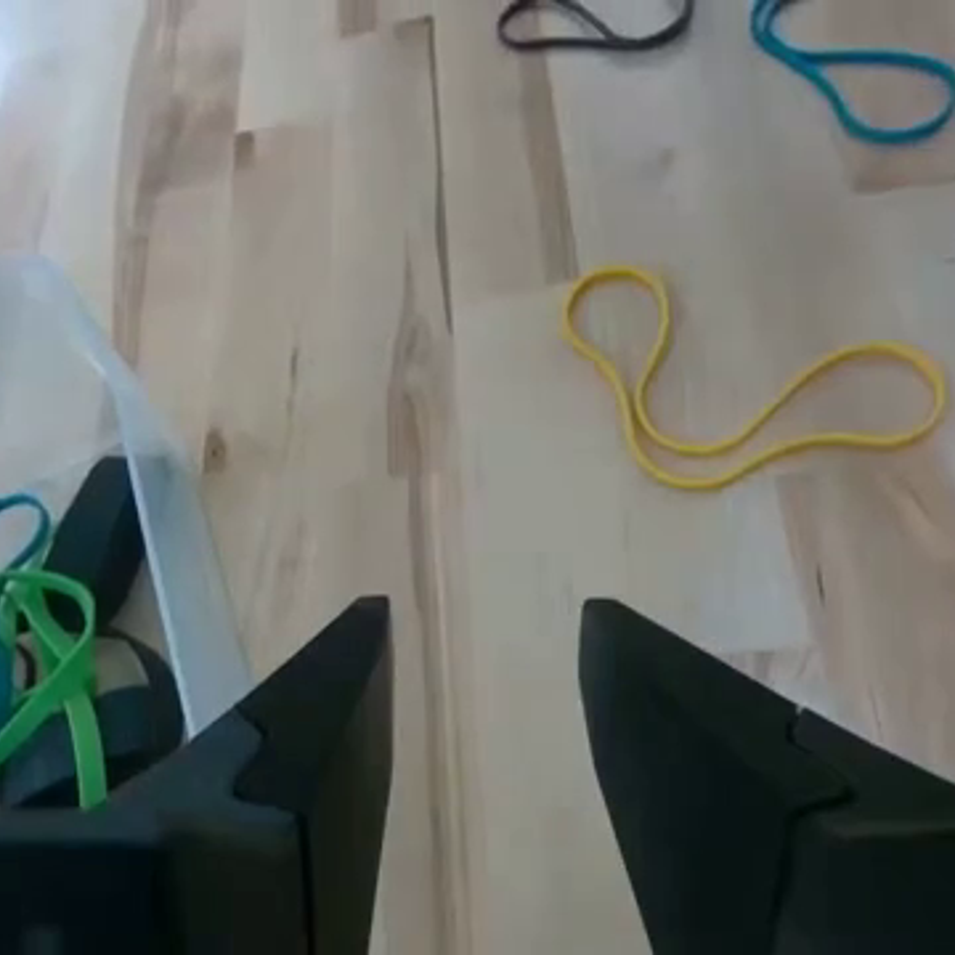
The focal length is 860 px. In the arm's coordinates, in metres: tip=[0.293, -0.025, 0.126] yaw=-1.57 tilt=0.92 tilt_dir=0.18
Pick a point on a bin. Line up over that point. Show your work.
Bin: at (128, 505)
Where the gripper would land: (568, 820)
Offset right in the image ≈ -0.126 m
Offset up in the image ≈ 0.094 m
Image right, in the arm's axes = (cos(yaw), sin(yaw)) = (cos(-1.57), sin(-1.57)) = (0.001, -1.000)
Image up, in the arm's axes = (-sin(yaw), cos(yaw)) = (1.000, 0.001)
Move = offset right × image right + offset up × image up = -0.126 × (0.001, -1.000) + 0.094 × (1.000, 0.001) = (0.094, 0.126) m
Target = tip + move = (0.293, -0.025) + (0.094, 0.126) = (0.387, 0.101) m
Length of the move = √(0.094² + 0.126²) = 0.157 m
Lined up to begin with (within 0.02 m)? 0.157 ≥ 0.02, so no
